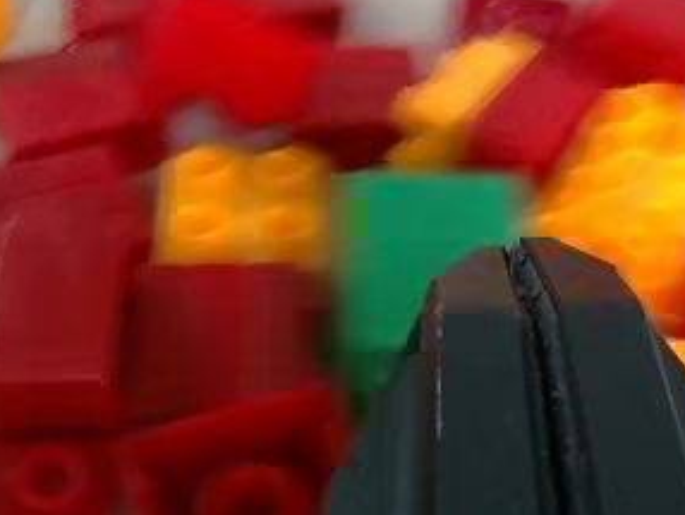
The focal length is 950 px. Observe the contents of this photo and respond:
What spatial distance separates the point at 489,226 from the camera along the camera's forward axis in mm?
146

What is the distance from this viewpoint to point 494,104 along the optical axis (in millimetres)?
175

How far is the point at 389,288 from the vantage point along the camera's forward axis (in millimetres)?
140

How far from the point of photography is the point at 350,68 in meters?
0.197

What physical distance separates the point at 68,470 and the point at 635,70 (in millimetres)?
137

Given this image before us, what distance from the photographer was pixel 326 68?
7.73 inches

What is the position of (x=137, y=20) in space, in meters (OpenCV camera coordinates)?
(-0.042, -0.049, 0.201)

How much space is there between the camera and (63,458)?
136 mm

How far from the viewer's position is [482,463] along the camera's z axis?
6.3 cm

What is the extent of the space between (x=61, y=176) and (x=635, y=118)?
10.7 cm

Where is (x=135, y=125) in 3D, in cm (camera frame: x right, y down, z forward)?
(-3.9, -2.6, 18.8)

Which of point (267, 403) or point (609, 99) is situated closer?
point (267, 403)

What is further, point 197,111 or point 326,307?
point 197,111

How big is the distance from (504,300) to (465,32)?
0.137m

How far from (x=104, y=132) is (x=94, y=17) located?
32mm

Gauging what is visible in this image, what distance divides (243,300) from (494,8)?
0.095 m

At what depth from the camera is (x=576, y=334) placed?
0.071 meters

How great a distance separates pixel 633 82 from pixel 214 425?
120mm

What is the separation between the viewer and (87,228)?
0.157 meters

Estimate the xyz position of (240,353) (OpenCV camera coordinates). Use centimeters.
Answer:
(-1.5, 1.4, 14.6)

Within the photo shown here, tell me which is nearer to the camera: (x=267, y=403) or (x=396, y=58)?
(x=267, y=403)
